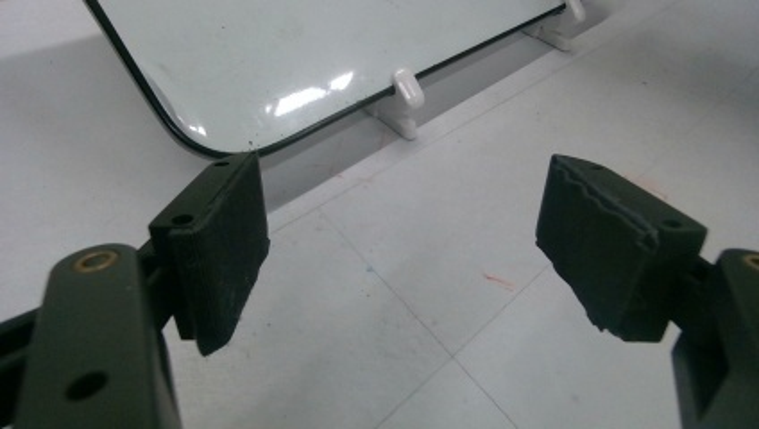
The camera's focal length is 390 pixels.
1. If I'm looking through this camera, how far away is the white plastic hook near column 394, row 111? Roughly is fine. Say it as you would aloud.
two hundred nineteen millimetres
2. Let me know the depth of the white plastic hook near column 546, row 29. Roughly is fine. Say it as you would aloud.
three hundred millimetres
